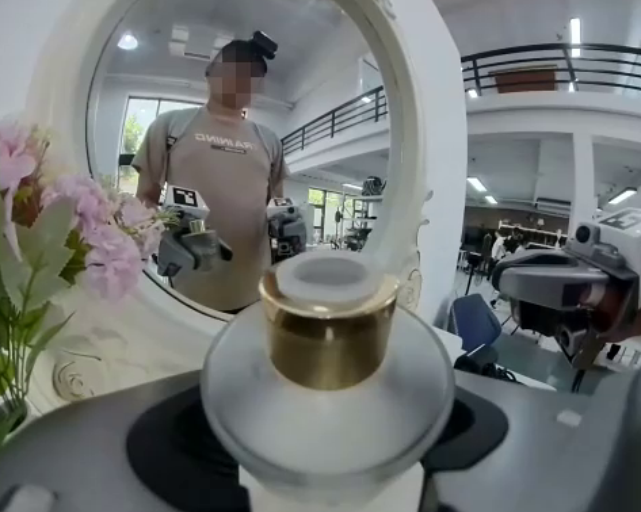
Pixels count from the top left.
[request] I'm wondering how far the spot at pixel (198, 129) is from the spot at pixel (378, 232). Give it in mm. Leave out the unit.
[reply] 545
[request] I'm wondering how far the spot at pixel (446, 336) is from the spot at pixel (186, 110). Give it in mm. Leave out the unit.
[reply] 913
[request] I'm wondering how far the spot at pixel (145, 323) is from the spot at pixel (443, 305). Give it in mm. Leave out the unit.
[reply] 983
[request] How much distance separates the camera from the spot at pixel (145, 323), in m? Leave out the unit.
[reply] 0.138
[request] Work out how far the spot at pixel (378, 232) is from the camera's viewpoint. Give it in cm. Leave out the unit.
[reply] 37.2
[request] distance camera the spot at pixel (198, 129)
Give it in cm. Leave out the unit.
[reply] 46.8
